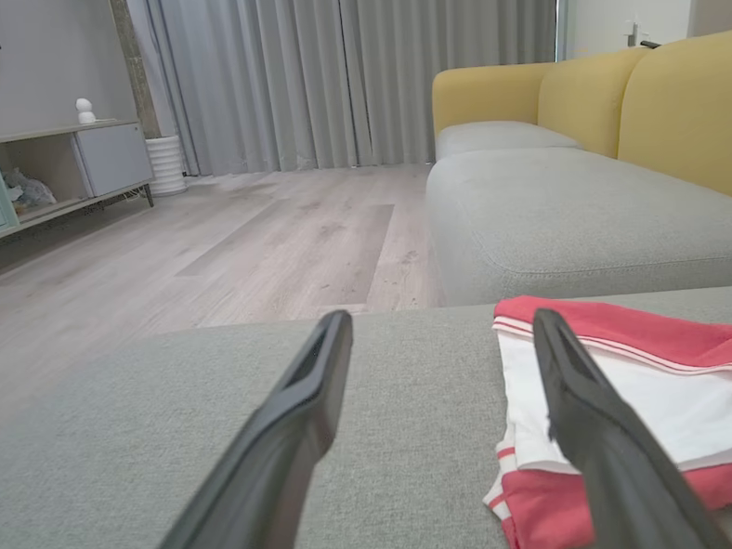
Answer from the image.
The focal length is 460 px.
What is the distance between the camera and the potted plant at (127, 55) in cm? 302
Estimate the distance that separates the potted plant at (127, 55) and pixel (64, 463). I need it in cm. 334
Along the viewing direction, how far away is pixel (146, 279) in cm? 173
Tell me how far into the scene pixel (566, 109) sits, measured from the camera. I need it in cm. 202
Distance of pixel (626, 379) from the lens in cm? 25
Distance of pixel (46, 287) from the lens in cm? 177
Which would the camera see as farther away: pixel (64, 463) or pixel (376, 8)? pixel (376, 8)
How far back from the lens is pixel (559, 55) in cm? 314
